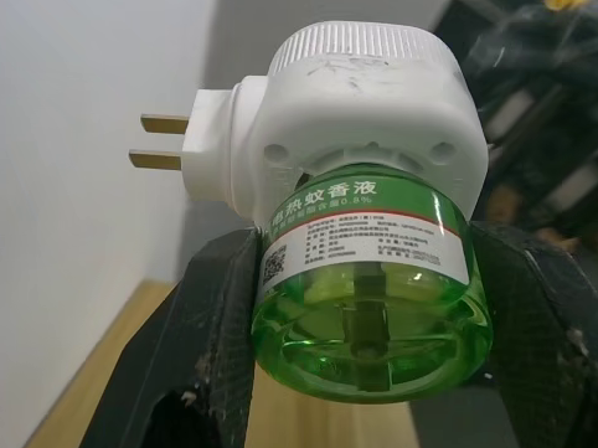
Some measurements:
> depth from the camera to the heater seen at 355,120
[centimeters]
9.0 centimeters
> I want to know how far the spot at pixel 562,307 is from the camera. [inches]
2.5 inches
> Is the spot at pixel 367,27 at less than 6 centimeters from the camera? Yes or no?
No
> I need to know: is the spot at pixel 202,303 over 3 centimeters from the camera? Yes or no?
Yes
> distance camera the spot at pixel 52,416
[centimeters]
37.2 centimeters
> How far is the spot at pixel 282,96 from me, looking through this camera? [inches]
3.7 inches
